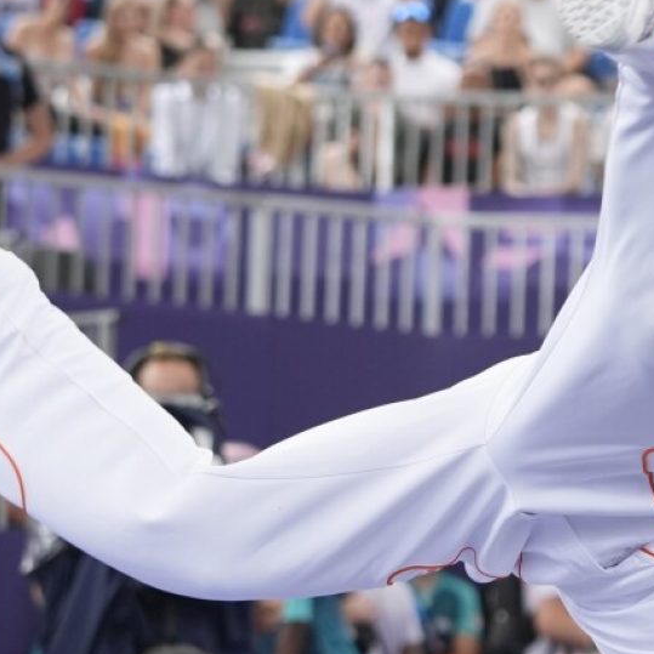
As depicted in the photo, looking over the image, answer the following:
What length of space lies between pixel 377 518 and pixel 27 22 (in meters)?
8.35

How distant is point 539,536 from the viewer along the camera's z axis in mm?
5122

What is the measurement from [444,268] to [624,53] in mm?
7581

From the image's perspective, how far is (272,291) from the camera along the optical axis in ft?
39.7

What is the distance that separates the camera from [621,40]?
4472mm

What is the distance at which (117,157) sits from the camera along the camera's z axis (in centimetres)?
1287

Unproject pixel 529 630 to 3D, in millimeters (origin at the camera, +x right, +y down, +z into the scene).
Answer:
(726, 1086, 10254)

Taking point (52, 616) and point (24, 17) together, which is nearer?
point (52, 616)

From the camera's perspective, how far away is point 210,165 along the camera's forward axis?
1279 centimetres

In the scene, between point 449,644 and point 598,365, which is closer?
point 598,365

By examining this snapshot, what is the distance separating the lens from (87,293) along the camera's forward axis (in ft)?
38.1

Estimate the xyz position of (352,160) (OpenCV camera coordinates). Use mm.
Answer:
(114, -745, 12791)

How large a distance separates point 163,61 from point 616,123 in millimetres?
8903

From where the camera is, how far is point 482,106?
41.5 ft

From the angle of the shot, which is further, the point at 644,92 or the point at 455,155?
the point at 455,155

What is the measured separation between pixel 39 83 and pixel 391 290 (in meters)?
1.77

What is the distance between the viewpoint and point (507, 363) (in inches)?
207

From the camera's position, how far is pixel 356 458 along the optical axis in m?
5.17

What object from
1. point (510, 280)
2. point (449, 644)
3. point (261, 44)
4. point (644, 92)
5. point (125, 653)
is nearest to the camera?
point (644, 92)

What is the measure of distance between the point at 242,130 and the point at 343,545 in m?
7.77

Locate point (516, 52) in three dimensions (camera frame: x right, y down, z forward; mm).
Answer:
(861, -1248, 12963)

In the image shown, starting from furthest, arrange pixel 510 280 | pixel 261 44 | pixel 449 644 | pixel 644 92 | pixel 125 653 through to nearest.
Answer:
pixel 261 44 → pixel 510 280 → pixel 449 644 → pixel 125 653 → pixel 644 92

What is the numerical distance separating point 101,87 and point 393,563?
314 inches
